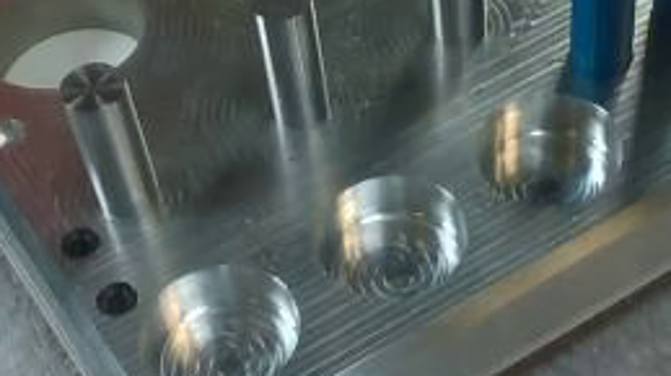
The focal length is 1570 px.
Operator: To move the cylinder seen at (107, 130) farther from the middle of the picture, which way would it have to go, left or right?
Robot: left
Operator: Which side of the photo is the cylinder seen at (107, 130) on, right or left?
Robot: left
